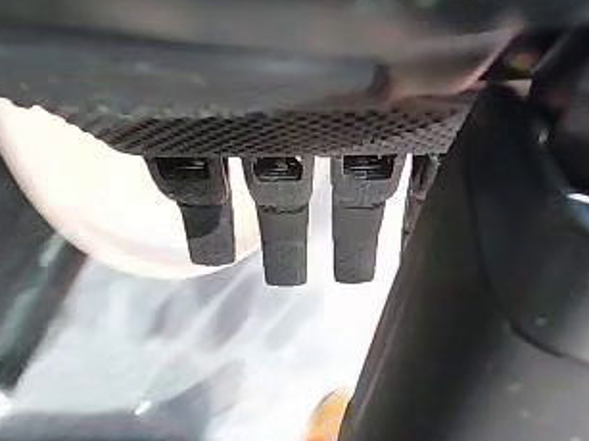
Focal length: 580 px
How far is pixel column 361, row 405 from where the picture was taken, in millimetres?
About 72 millimetres
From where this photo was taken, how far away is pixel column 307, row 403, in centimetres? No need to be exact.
About 51 centimetres
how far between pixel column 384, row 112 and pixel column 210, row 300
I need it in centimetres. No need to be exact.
About 33 centimetres
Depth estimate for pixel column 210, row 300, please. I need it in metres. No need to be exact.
About 0.39 metres
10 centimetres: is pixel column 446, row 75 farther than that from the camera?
No
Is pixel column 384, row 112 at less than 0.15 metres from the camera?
Yes
